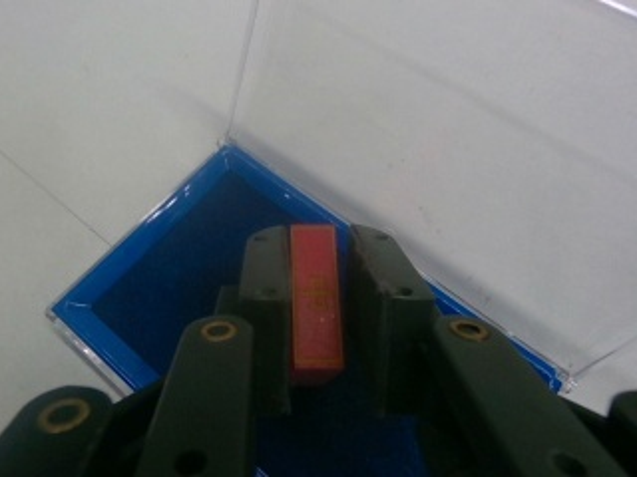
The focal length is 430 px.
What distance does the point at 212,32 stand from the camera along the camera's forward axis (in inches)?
7.96

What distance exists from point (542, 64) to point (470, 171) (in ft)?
0.245

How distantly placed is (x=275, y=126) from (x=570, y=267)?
0.126 metres

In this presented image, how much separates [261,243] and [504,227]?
11.2 cm

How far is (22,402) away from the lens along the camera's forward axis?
5.05 inches

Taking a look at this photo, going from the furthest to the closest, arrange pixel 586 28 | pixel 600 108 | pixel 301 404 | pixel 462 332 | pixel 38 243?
pixel 586 28
pixel 600 108
pixel 38 243
pixel 301 404
pixel 462 332

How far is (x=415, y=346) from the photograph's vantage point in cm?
7.6

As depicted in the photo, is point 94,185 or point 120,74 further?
point 120,74

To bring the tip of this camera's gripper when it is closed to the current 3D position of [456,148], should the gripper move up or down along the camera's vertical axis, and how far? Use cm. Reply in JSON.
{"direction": "up", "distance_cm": 4.4}

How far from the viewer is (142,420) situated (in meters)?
0.060

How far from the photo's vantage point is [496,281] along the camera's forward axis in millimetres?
163

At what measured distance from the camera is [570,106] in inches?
7.90

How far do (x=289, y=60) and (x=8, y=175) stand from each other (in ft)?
0.424

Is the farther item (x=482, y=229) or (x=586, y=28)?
(x=586, y=28)

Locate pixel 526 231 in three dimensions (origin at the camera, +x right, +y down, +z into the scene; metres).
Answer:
(0.079, -0.003, 0.172)

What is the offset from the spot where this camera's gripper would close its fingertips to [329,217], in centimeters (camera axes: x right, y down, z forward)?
(0.5, -1.3, 3.3)

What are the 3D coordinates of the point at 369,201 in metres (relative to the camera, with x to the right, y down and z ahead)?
(0.019, -0.014, 0.171)

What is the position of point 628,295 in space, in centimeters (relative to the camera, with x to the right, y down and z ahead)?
(11.1, 2.0, 16.6)

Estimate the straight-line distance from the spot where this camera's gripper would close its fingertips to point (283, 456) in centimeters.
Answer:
5.4

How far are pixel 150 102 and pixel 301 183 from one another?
0.251ft

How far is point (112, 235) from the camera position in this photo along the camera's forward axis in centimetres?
15.4

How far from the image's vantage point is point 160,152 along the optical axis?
0.171m

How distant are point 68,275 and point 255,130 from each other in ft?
0.303

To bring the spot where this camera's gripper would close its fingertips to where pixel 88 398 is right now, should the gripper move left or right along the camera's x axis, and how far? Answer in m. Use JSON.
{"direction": "left", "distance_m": 0.029}

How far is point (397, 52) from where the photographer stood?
0.205 meters

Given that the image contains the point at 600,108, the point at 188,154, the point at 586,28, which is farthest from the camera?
the point at 586,28

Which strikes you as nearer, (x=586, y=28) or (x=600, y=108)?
(x=600, y=108)
